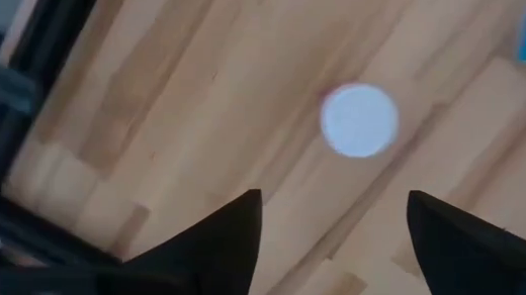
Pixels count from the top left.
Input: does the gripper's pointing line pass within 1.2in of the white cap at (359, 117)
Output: yes
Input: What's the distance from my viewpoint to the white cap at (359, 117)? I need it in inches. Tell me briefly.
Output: Approximately 6.6in.
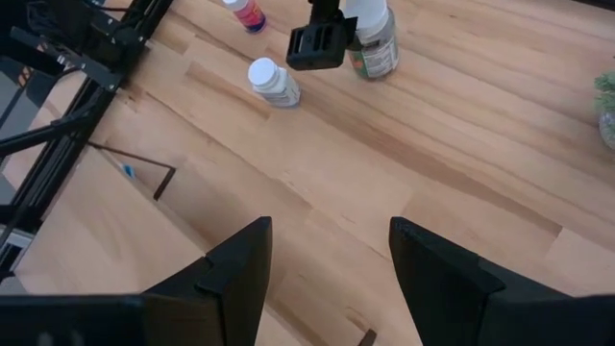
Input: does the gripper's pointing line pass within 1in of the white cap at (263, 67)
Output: no
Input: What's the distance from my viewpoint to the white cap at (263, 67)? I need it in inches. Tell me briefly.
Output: Approximately 16.1in.
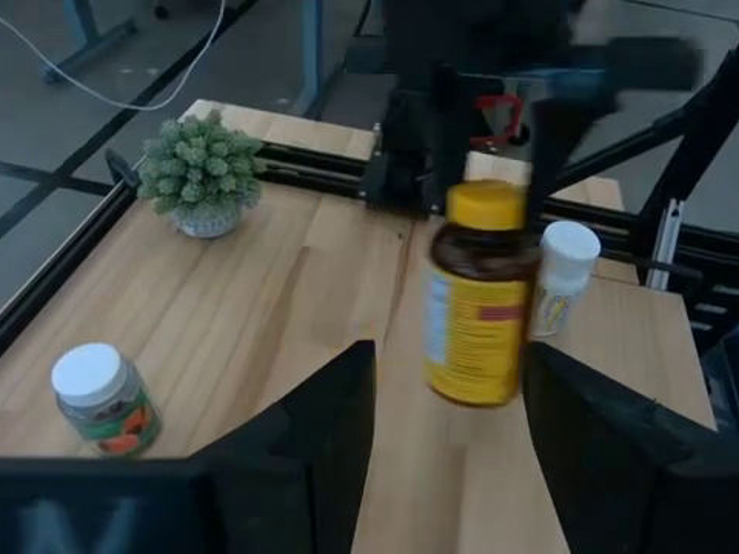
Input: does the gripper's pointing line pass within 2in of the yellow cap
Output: yes
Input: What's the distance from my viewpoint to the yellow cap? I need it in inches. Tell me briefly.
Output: Approximately 10.8in.
